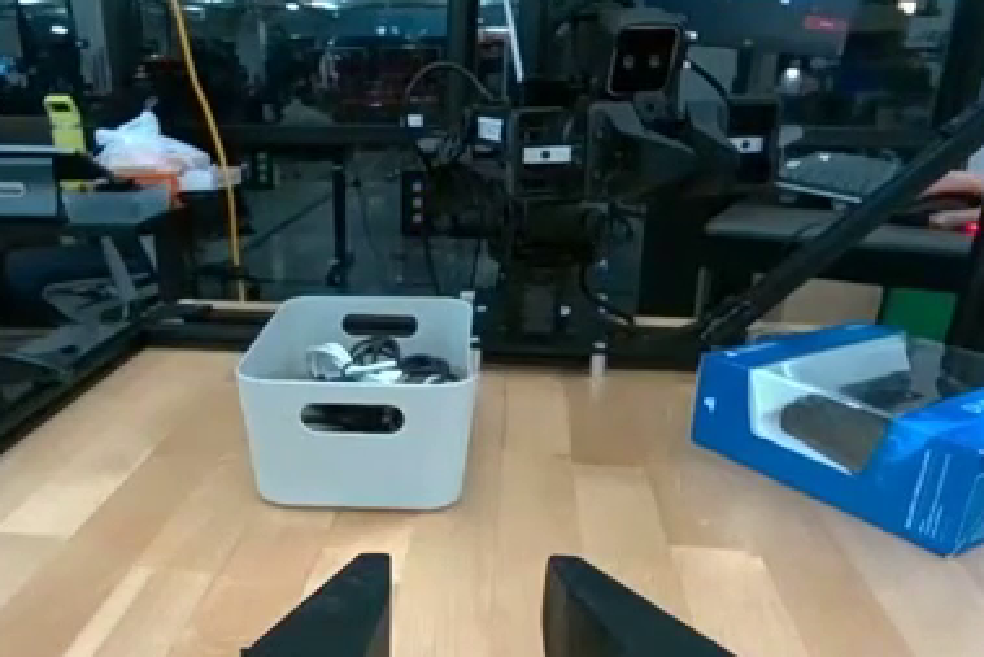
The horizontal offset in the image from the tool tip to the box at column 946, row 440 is 28.0 centimeters right.
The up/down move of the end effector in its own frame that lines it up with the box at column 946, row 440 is 9.1 centimeters down.
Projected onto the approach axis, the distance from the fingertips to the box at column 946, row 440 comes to 31.8 centimeters.
